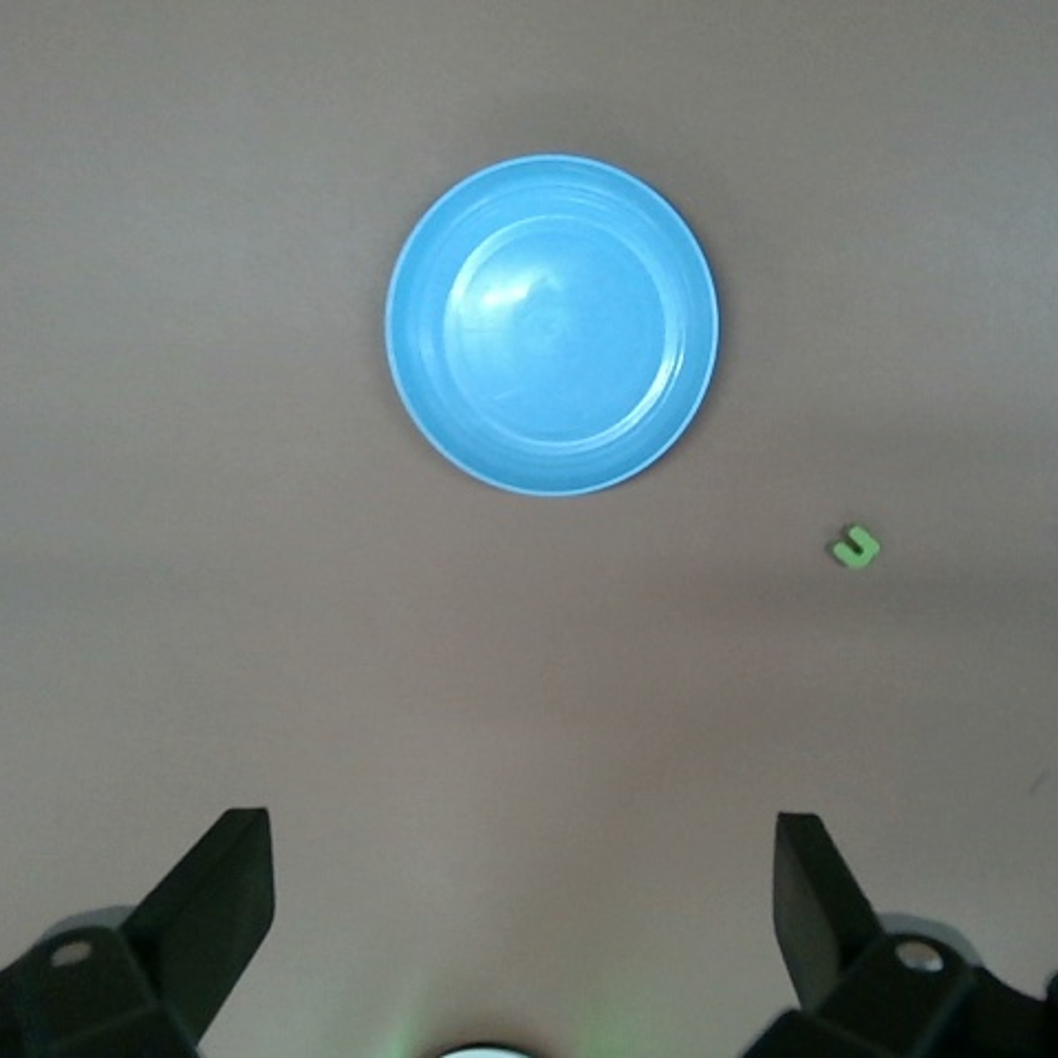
### Ignore everything else; how wide is the blue plate?
0.199 m

### Estimate the distance between the camera and the blue plate.
0.523 m

